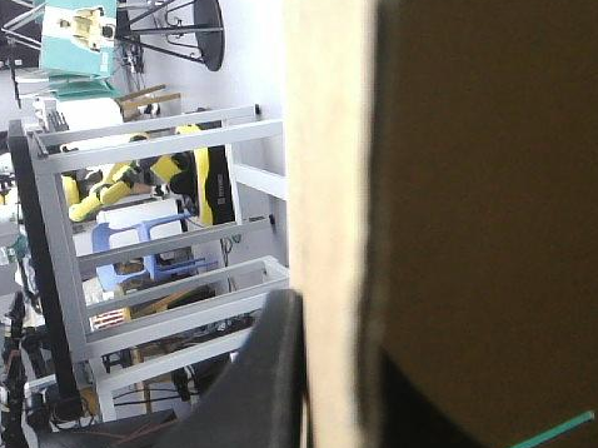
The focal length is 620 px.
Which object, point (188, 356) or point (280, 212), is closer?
point (188, 356)

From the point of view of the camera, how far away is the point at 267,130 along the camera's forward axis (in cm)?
206.7

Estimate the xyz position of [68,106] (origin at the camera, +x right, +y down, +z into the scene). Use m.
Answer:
(-1.169, -0.595, 3.124)

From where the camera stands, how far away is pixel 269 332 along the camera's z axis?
3.90 inches

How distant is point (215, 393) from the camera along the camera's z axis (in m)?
0.08

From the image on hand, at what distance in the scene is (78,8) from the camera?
9.029ft

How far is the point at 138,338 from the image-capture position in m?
1.93

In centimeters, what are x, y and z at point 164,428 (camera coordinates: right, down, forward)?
(-33.1, 50.2, 159.1)

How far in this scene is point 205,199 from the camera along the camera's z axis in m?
3.23

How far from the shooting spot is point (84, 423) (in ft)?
6.39

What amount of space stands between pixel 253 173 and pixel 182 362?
3.252 feet

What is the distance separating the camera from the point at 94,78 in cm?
297.2

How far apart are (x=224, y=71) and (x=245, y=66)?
0.898 ft

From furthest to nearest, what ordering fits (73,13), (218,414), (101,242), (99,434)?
(101,242) > (73,13) > (99,434) > (218,414)

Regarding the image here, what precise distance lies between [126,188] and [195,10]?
98.4cm

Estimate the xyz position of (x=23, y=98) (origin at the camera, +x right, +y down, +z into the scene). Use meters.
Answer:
(-1.344, -0.616, 3.011)

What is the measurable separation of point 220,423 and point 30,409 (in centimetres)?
207.3

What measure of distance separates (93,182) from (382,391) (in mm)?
3420

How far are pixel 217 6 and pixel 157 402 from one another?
1778mm

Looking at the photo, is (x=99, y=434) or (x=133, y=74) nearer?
(x=99, y=434)

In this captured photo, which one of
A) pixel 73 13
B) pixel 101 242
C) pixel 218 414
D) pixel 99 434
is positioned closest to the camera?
pixel 218 414

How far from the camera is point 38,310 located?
5.921 feet

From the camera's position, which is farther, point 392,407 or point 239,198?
point 239,198
